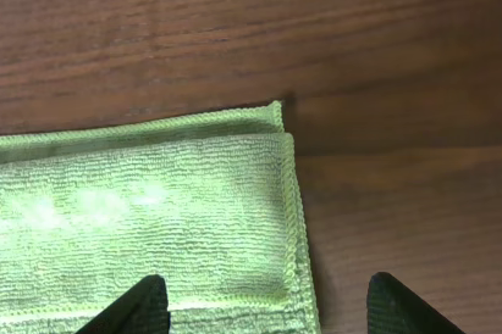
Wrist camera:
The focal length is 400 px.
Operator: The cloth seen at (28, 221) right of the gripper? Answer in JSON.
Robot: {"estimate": false}
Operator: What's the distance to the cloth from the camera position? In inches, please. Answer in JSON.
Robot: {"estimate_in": 6.5}
